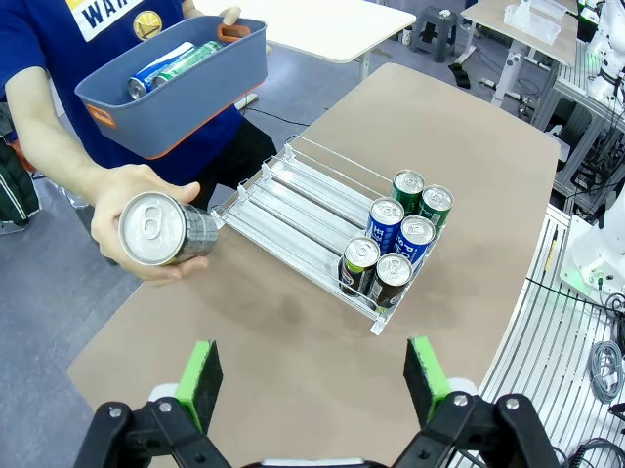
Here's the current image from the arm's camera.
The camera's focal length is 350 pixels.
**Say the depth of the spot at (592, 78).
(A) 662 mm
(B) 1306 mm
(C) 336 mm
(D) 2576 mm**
B

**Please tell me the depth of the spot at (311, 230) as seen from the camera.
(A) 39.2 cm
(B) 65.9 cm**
B

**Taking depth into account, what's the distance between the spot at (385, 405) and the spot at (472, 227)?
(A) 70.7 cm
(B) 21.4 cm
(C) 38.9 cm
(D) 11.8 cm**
C

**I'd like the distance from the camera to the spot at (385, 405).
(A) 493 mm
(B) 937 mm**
A

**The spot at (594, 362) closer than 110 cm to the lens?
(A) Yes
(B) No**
A

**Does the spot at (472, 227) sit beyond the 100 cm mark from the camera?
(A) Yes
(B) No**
B

